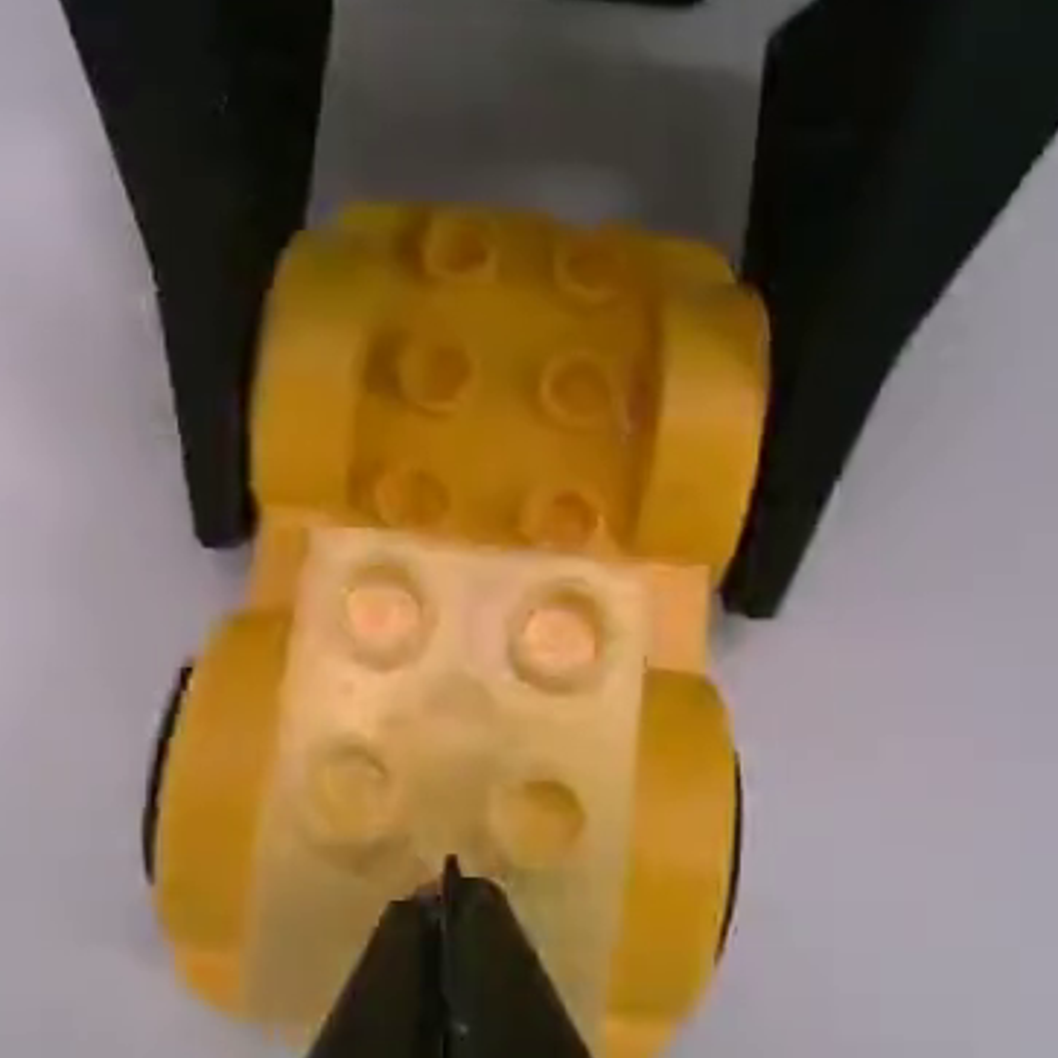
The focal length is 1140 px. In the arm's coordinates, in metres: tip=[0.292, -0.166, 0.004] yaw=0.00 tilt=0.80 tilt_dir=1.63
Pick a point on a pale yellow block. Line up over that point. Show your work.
Pale yellow block: pixel (424, 805)
Spot straight below the gripper: (468, 949)
Error right in the picture ≈ -0.002 m
Error up in the picture ≈ 0.012 m
Picture right, in the arm's axes = (cos(yaw), sin(yaw)) = (cos(0.00), sin(0.00)) = (1.000, 0.000)
Picture up, in the arm's axes = (-sin(yaw), cos(yaw)) = (0.000, 1.000)
Move = error right × picture right + error up × picture up = -0.002 × (1.000, 0.000) + 0.012 × (0.000, 1.000) = (-0.002, 0.012) m
Target = tip + move = (0.292, -0.166) + (-0.002, 0.012) = (0.290, -0.154) m
Length of the move = √((-0.002)² + 0.012²) = 0.012 m
Already lined up (within 0.02 m)? 0.012 < 0.02, so yes
